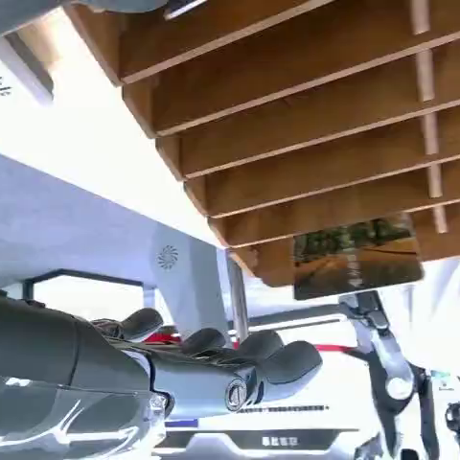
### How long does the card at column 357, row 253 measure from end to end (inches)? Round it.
~2 in.

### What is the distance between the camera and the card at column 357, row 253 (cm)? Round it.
~19 cm.

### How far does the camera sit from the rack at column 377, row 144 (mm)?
~176 mm.

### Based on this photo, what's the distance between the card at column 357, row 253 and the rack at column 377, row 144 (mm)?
~49 mm.

